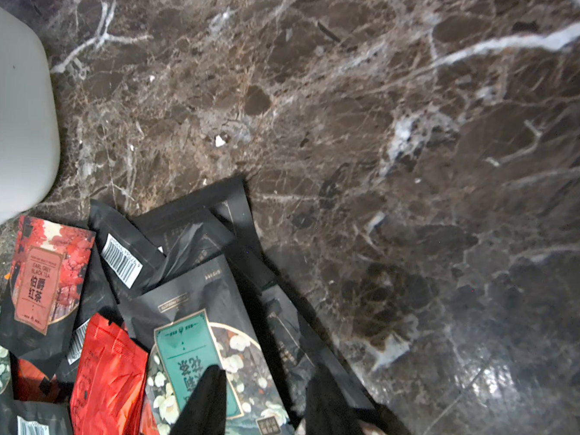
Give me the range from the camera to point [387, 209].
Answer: Around 14.1 cm
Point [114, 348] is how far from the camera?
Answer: Around 16.6 cm
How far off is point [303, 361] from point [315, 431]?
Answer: Around 6.6 cm
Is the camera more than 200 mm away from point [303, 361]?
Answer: Nope
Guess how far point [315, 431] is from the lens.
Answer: Around 8.2 cm
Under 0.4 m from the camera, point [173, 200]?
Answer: Yep
